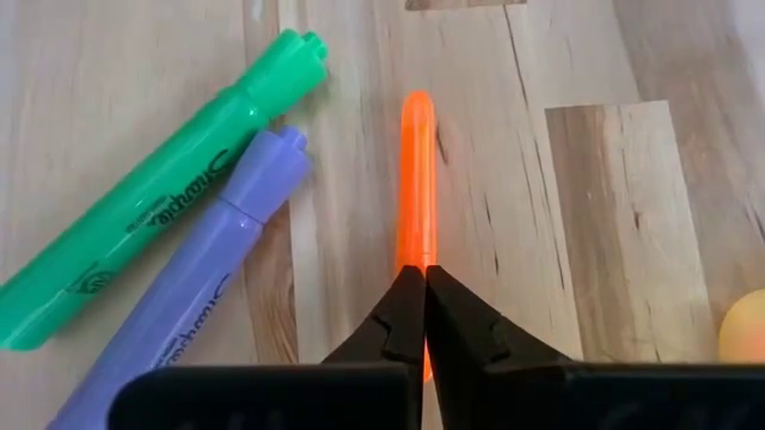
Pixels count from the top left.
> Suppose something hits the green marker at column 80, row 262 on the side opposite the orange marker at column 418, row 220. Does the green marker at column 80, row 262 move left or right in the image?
Right.
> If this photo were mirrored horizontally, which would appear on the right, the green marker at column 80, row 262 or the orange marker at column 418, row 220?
The green marker.
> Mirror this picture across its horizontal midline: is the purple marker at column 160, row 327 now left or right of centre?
Left.
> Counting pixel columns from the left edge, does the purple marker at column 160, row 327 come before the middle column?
Yes.
